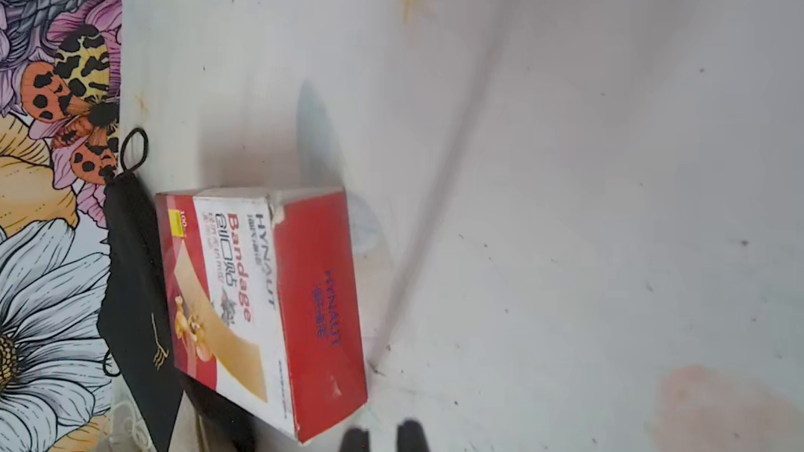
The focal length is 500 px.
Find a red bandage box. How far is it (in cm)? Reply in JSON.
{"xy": [258, 258], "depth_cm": 23.2}
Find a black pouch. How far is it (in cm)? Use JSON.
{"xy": [133, 323], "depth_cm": 49.4}
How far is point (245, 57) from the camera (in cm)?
31.3
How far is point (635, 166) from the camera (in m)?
0.154
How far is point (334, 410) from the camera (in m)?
0.234
